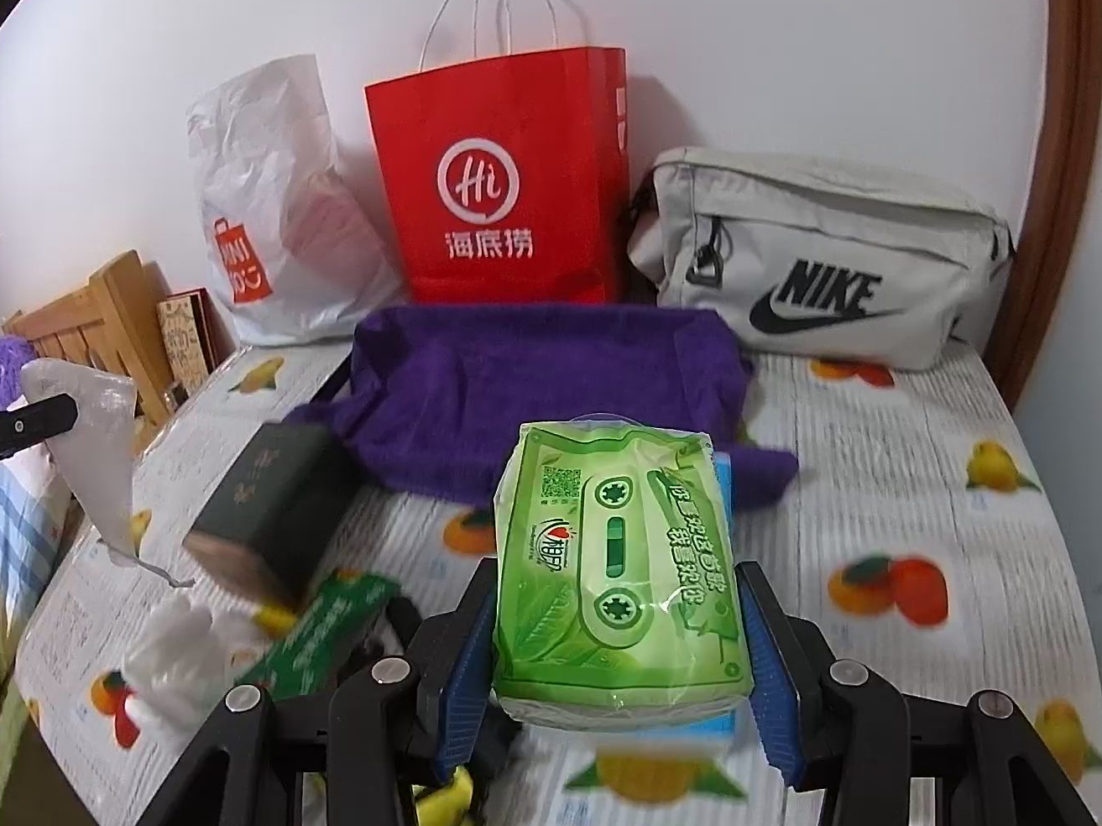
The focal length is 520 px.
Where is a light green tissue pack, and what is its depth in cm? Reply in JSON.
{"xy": [616, 629], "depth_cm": 9.6}
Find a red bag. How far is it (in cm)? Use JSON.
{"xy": [504, 159], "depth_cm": 40.4}
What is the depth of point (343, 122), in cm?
49.3
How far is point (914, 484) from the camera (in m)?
0.342
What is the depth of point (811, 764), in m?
0.061
